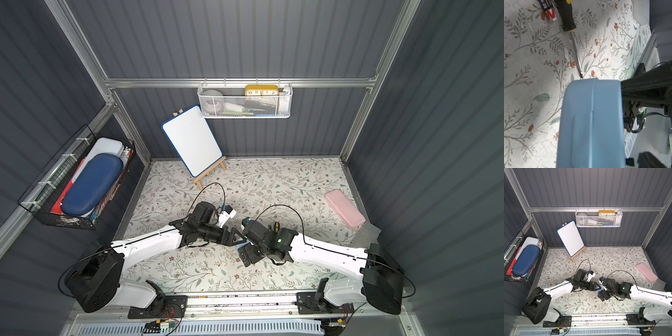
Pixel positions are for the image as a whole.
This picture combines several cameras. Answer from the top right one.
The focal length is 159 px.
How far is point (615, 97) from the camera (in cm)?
8.8
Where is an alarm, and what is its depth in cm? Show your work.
Location: (588, 138)
Edge pixels: (557, 145), (623, 145)
Apparent size = 623 - 557 = 66 px
Real size: about 3.2 cm
Depth = focal length * real size / apparent size = 159 * 3.2 / 66 = 7.7 cm
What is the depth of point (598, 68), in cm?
29.4
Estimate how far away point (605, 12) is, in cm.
32.2
